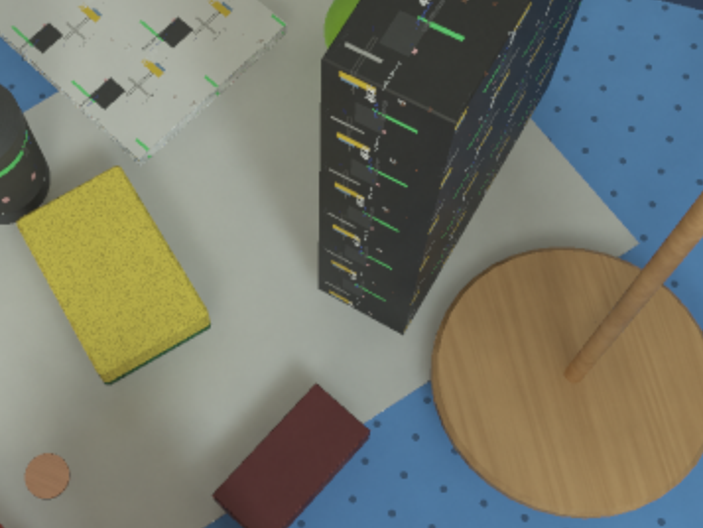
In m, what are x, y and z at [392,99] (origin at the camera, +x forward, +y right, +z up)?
(0.434, 0.015, 0.060)

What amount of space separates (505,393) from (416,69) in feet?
0.871

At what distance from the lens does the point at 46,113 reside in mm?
717

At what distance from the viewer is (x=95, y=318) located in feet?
2.113

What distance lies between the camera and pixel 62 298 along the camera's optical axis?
64.7 centimetres

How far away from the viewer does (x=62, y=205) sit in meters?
0.666

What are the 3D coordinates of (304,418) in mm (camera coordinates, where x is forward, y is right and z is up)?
(634, -26, -82)

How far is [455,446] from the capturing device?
645mm

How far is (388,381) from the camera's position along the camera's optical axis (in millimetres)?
666

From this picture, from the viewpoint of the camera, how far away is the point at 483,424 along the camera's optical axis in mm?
646

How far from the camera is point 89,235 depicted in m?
0.661
